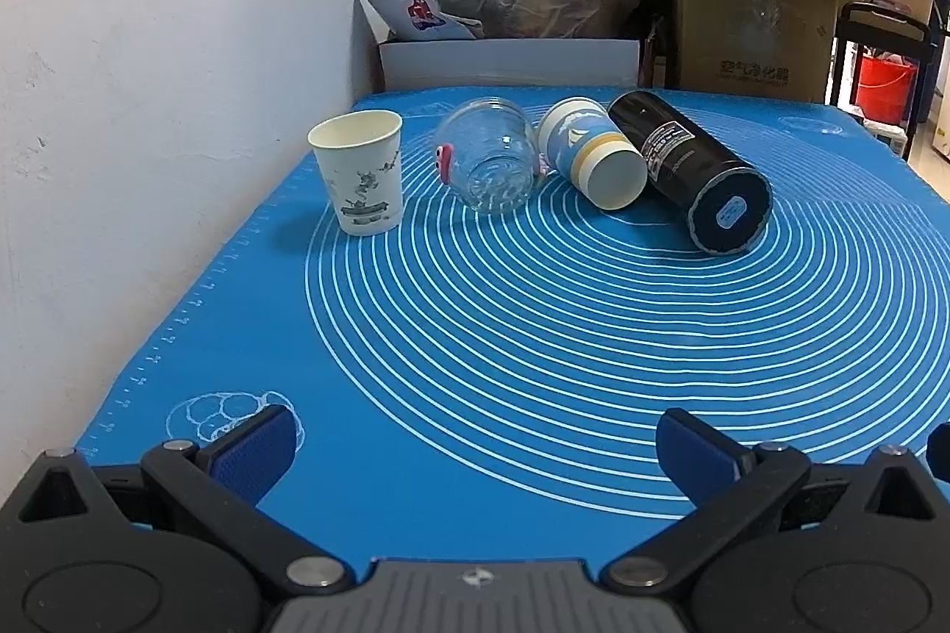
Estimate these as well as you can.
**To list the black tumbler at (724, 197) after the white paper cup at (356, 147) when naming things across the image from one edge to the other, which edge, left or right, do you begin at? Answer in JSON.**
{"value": "left"}

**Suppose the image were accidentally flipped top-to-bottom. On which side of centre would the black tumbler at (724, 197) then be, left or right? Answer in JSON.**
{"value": "right"}

